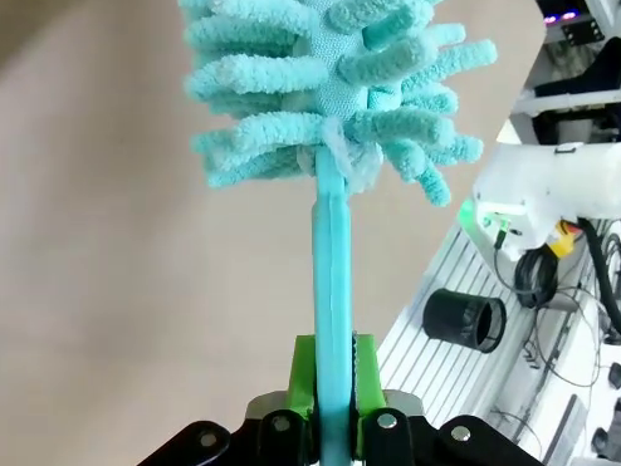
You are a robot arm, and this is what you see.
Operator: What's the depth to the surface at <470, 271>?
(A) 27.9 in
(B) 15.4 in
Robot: A
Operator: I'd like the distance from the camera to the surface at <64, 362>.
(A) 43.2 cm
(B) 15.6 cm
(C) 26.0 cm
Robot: C
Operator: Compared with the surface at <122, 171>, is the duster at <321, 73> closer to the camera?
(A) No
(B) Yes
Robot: B
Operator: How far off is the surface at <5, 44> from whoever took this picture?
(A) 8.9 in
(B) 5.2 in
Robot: A
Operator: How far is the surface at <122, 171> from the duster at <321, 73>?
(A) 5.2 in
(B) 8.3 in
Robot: B
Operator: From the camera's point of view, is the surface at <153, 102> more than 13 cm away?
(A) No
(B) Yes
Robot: B
